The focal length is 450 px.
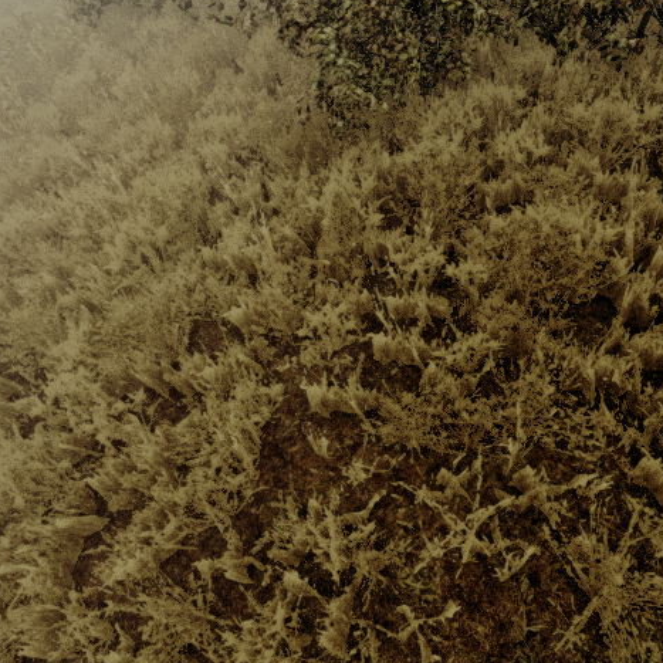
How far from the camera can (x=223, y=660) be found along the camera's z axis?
8.13 ft

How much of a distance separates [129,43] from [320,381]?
22.5ft

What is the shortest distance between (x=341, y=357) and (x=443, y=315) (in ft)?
2.75

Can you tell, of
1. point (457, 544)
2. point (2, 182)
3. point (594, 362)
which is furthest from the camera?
point (2, 182)

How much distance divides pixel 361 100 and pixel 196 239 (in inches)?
79.2

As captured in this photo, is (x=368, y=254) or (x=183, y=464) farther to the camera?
(x=368, y=254)

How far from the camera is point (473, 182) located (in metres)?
4.01

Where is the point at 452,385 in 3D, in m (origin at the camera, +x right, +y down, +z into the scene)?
(0.69, 0.31, 2.55)

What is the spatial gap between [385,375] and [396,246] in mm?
1127

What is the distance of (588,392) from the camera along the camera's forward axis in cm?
277

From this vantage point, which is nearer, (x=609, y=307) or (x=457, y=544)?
(x=457, y=544)

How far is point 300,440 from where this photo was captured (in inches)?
124

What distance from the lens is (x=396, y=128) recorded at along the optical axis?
4.31 meters

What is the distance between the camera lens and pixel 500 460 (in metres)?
2.57

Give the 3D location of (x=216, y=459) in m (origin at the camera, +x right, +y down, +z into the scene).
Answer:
(-0.66, 0.74, 2.63)

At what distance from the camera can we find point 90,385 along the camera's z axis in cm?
342

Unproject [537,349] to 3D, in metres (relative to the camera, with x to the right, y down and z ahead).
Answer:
(1.22, 0.11, 2.64)

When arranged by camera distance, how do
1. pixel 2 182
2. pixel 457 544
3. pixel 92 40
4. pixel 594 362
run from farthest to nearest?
1. pixel 92 40
2. pixel 2 182
3. pixel 594 362
4. pixel 457 544

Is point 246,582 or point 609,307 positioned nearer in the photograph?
point 246,582

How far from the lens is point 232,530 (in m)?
2.62

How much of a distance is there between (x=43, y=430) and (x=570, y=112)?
495 centimetres

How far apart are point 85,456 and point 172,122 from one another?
4.00 metres

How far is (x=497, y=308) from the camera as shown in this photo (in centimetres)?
313
